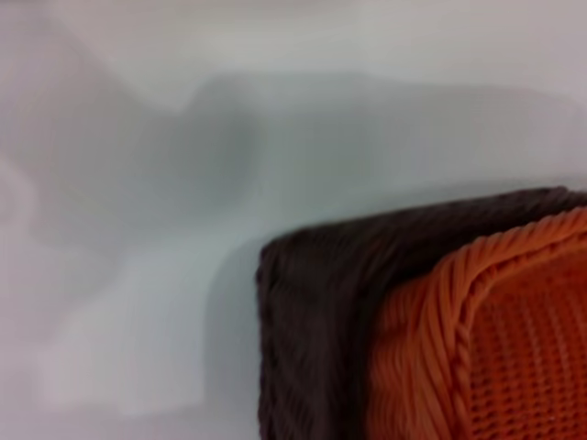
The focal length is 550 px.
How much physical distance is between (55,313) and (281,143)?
12.3cm

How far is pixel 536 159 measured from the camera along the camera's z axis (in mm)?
364

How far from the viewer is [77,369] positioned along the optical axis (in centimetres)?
23.9

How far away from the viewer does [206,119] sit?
0.244 m

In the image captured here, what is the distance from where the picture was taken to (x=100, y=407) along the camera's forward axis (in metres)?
0.248

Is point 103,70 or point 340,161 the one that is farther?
point 340,161

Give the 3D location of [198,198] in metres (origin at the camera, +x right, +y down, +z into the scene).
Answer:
(-0.046, -0.010, 0.250)

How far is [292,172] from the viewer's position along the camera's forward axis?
27.3 centimetres

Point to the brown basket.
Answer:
(312, 340)

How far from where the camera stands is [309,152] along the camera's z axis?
10.83 inches

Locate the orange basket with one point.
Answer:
[514, 348]

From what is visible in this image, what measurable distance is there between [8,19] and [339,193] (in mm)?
165

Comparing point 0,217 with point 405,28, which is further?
point 405,28

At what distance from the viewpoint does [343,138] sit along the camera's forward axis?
0.930 ft

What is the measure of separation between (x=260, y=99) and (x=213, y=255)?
0.076 meters

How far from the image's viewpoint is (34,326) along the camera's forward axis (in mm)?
226

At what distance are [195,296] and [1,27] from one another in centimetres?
13.4

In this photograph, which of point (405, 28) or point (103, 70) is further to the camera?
point (405, 28)

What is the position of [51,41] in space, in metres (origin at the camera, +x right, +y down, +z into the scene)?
(-0.092, -0.066, 0.207)
